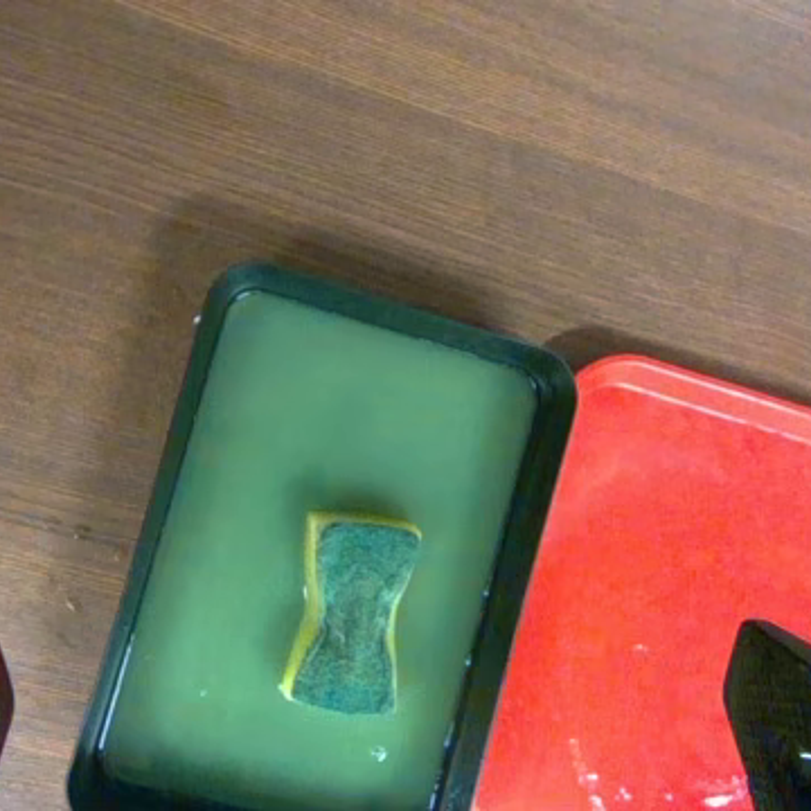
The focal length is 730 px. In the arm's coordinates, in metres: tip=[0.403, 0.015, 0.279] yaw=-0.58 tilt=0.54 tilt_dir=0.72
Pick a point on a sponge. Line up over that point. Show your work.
Sponge: at (339, 676)
Going straight down, the gripper lands at: (283, 504)
Gap right in the image ~ 0.027 m
Gap up in the image ~ -0.081 m
Image right, in the arm's axes = (cos(yaw), sin(yaw)) = (cos(-0.58), sin(-0.58)) = (0.836, -0.548)
Image up, in the arm's axes = (-sin(yaw), cos(yaw)) = (0.548, 0.836)
Move = gap right * image right + gap up * image up = 0.027 * (0.836, -0.548) + (-0.081) * (0.548, 0.836) = (-0.022, -0.083) m
Target = tip + move = (0.403, 0.015) + (-0.022, -0.083) = (0.381, -0.068) m
Distance to move = sqrt((-0.022)**2 + (-0.083)**2) = 0.086 m
Lined up already (within 0.02 m)? 0.086 >= 0.02, so no
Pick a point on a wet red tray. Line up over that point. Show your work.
Wet red tray: at (744, 508)
Going straight down, the gripper lands at: (283, 504)
Gap right in the image ~ 0.266 m
Gap up in the image ~ -0.004 m
Image right, in the arm's axes = (cos(yaw), sin(yaw)) = (cos(-0.58), sin(-0.58)) = (0.836, -0.548)
Image up, in the arm's axes = (-sin(yaw), cos(yaw)) = (0.548, 0.836)
Move = gap right * image right + gap up * image up = 0.266 * (0.836, -0.548) + (-0.004) * (0.548, 0.836) = (0.220, -0.149) m
Target = tip + move = (0.403, 0.015) + (0.220, -0.149) = (0.623, -0.134) m
Distance to move = sqrt(0.220**2 + (-0.149)**2) = 0.266 m
Lined up already (within 0.02 m)? 0.266 >= 0.02, so no
